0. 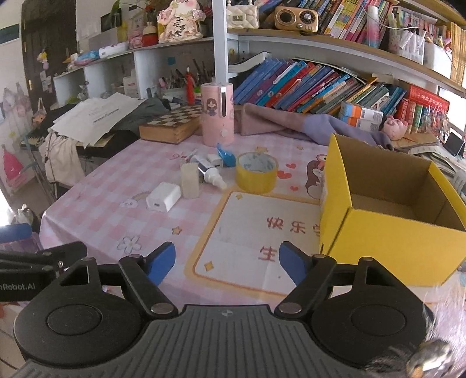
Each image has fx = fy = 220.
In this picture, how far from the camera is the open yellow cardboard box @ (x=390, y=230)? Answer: The depth is 7.1 inches.
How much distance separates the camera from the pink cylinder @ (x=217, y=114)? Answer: Somewhere near 20.1 inches.
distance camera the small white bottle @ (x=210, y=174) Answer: It's roughly 16.2 inches from the lens.
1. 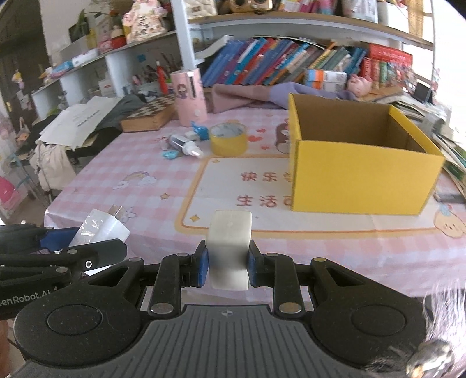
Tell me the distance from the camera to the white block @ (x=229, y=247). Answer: 4.5 inches or so.
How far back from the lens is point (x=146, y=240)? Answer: 12.5 inches, roughly.
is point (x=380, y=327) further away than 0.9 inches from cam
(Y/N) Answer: Y
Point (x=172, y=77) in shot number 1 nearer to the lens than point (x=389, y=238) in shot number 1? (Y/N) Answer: N
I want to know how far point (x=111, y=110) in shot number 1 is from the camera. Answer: Roughly 25.8 inches from the viewpoint.
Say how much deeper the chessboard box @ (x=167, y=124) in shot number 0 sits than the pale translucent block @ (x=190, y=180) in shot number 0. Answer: Just about 8.3 inches.
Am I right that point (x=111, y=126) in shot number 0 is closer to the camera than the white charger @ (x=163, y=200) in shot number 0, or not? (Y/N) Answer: N
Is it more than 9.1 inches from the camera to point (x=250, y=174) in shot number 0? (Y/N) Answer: Y
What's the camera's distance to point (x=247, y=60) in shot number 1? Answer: Somewhere near 27.4 inches.
